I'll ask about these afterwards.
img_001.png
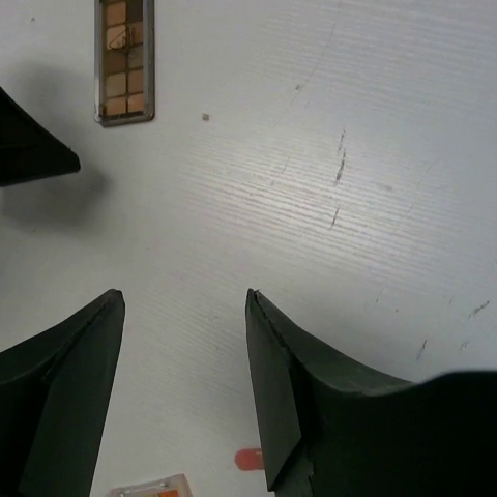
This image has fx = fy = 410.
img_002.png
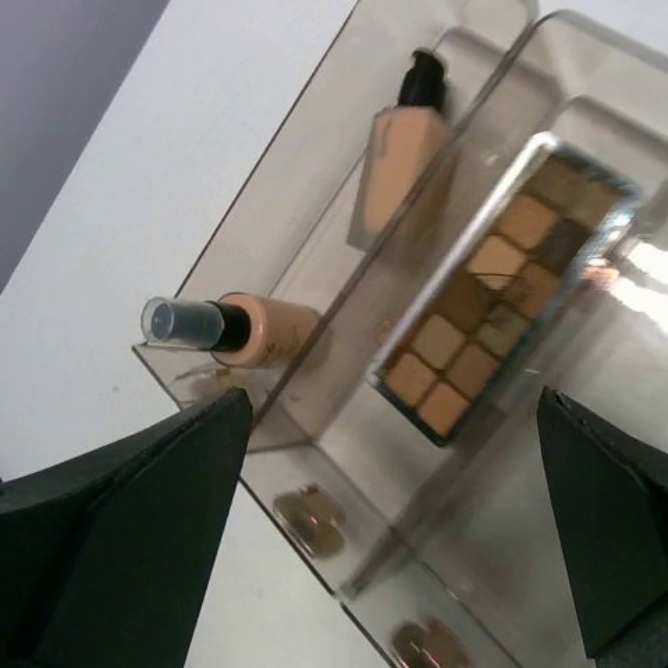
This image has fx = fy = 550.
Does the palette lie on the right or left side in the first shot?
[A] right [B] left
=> B
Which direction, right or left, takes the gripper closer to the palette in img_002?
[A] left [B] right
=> B
